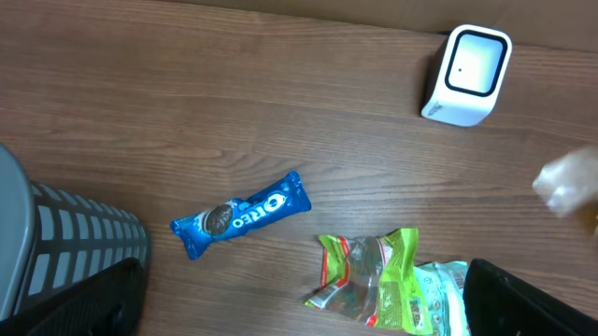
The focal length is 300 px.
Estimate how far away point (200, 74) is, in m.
0.500
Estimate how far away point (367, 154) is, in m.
0.477
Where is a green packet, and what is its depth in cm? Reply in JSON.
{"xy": [397, 295], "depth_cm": 40.7}
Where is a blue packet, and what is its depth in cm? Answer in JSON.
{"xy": [222, 223], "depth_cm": 42.0}
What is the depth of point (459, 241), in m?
0.452
